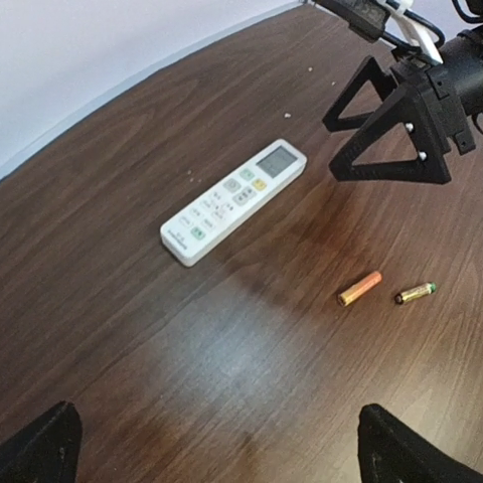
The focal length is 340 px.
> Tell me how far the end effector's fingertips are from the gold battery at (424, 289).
The fingertips are 0.250 metres from the gold battery at (424, 289).
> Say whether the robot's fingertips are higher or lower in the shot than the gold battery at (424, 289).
The robot's fingertips are lower in the shot.
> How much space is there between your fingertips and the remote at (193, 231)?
The remote at (193, 231) is 0.179 metres away.
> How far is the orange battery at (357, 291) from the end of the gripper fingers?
The orange battery at (357, 291) is 0.201 metres away.
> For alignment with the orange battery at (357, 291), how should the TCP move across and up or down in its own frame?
To line the gripper up with the orange battery at (357, 291) in its own frame, it should move 0.113 metres right and 0.048 metres down.
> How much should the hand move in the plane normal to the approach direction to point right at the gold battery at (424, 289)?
To line the gripper up with the gold battery at (424, 289) in its own frame, it should move 0.183 metres right and 0.051 metres down.
